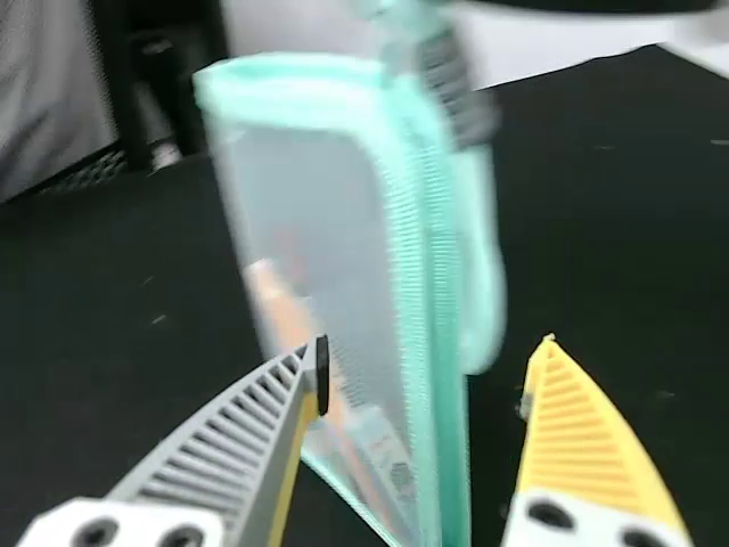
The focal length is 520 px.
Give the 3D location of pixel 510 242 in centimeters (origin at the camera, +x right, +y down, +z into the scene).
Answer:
(13.0, -2.0, 42.7)

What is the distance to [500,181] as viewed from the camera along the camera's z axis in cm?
48.2

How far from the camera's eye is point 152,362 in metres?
0.344

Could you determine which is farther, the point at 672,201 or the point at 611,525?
the point at 672,201

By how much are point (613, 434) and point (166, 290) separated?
353 mm

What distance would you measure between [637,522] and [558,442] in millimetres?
20

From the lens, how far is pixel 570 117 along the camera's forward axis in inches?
21.91

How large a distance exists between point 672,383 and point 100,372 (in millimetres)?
371

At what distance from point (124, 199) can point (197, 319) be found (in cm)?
16.8

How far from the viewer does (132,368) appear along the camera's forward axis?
0.341 metres

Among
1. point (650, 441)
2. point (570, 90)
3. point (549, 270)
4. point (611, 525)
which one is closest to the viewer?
point (611, 525)

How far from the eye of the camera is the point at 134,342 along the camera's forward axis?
0.357 metres

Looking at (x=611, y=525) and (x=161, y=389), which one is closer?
(x=611, y=525)

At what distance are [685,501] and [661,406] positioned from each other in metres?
0.059

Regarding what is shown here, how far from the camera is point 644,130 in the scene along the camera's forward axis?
537mm

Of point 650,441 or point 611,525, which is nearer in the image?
point 611,525

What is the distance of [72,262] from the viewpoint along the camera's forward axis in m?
0.414

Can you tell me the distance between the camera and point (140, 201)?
46.7 centimetres

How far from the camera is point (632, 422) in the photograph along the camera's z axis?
0.317 m

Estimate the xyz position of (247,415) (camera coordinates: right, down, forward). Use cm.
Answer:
(-2.1, 2.9, 10.3)

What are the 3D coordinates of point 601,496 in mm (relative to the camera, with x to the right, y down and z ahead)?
(38, 35, 79)

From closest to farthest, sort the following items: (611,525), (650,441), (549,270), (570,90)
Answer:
(611,525) < (650,441) < (549,270) < (570,90)

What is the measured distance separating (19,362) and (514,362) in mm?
330
